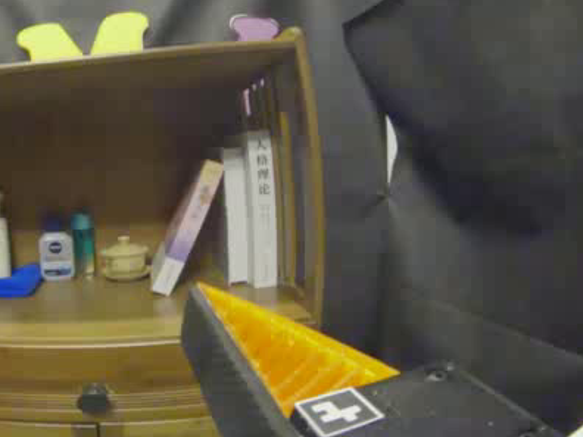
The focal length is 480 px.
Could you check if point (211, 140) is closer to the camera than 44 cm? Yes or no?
No
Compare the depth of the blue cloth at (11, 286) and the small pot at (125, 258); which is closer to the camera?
blue cloth
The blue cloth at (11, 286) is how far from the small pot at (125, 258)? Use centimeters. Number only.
25.4
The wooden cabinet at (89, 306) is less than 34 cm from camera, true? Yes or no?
No
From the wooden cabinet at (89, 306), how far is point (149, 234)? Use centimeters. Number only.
32.1
